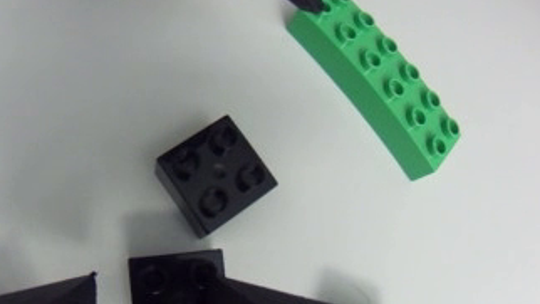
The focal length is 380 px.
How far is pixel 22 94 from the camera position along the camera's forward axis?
5.27 inches

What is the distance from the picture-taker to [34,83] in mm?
137

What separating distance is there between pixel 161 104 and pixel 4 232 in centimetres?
8.2

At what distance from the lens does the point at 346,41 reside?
0.540 ft

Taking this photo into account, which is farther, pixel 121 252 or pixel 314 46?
pixel 314 46

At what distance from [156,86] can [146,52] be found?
0.017m

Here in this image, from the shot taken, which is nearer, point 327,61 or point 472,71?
point 327,61

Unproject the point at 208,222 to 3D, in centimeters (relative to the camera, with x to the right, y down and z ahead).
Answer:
(-2.0, 2.3, 12.5)

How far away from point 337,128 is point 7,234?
0.147 metres

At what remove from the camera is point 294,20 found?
175 mm

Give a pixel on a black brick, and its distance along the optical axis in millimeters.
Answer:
(176, 301), 112 millimeters

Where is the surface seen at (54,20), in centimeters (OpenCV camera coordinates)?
(-9.5, -6.3, 14.9)

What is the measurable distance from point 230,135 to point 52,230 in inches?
2.96

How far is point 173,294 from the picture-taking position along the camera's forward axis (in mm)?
112

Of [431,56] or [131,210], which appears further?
[431,56]

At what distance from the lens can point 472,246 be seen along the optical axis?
18.4cm

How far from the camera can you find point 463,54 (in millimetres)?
228

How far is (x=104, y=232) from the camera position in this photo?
129 mm
